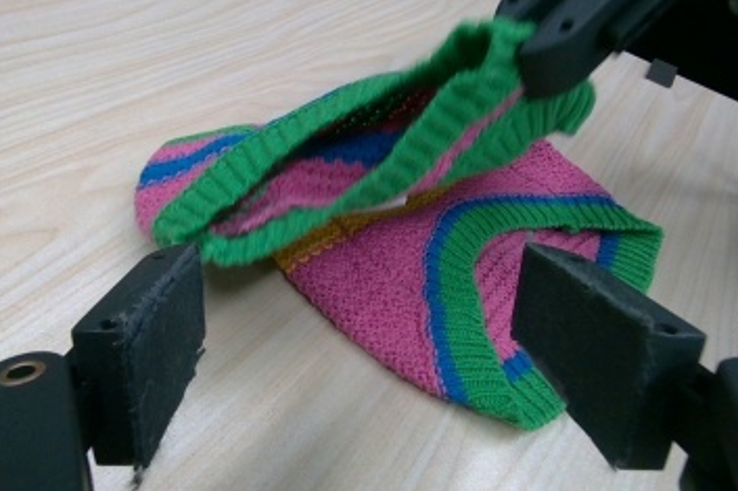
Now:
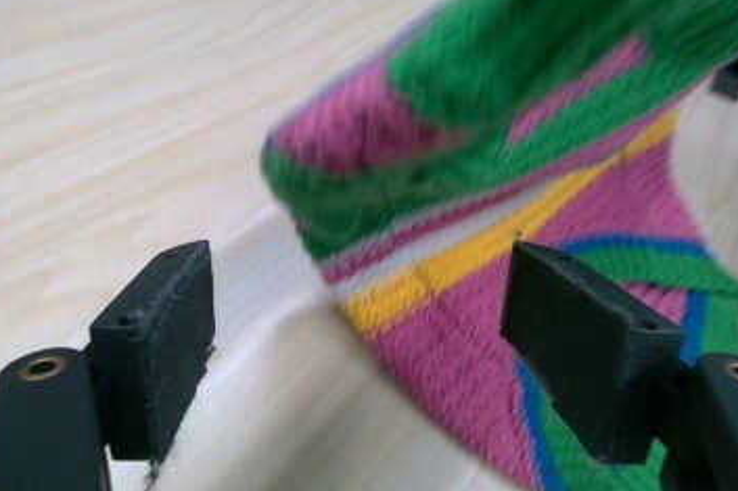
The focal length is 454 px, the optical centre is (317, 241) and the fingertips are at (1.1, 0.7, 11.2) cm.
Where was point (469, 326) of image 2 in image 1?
[380, 259]
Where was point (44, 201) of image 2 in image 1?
out of view
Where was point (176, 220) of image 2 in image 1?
[125, 171]
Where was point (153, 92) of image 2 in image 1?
[110, 61]
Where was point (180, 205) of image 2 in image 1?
[130, 158]
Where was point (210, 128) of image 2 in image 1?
[163, 93]
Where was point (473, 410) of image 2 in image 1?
[384, 327]
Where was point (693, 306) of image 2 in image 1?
[605, 243]
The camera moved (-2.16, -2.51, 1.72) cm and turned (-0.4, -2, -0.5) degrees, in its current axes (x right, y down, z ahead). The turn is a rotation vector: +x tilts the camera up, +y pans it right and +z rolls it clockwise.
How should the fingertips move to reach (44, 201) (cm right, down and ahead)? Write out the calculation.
Same point in image 1: out of view, so can't triangulate
Depth ≈ 18.2 cm
Right of the camera = (x − centre x) × depth / focal length = (44 − 317) × 18.2 / 454 = -10.9 cm
Down from the camera = (y − centre y) × depth / focal length = (201 − 241) × 18.2 / 454 = -1.6 cm
Offset = (right, down, depth) − fingertips = (-10.9, -1.6, 18.2) − (1.1, 0.7, 11.2) = (-12.0, -2.3, 7.0) cm
Would the fingertips close on that exact spot? no
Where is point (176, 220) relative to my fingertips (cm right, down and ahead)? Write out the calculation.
Same point in image 1: (125, 171)
Lens distortion: small
Without the rotation = (125, 171) rotated by (0.4, 2, 0.5) degrees = (144, 167)
Shift in y = 167 − 220 = -53 px
Pixels from centre = 167 − 241 = -74 px
Depth = (focal length × move down − pixels from centre × move ahead) / shift = (454 × (-2.51) − (-74) × 1.72) / (-53) = (-1139.54 − (-127.28)) / (-53) = -1012.26 / (-53) = 19.1 cm
Right of the camera = (x − centre x) × depth / focal length = (176 − 317) × 19.1 / 454 = -5.9 cm
Down from the camera = (y − centre y) × depth / focal length = (220 − 241) × 19.1 / 454 = -0.9 cm
Offset = (right, down, depth) − fingertips = (-5.9, -0.9, 19.1) − (1.1, 0.7, 11.2) = (-7.0, -1.6, 7.9) cm
Would the fingertips close on that exact spot? no
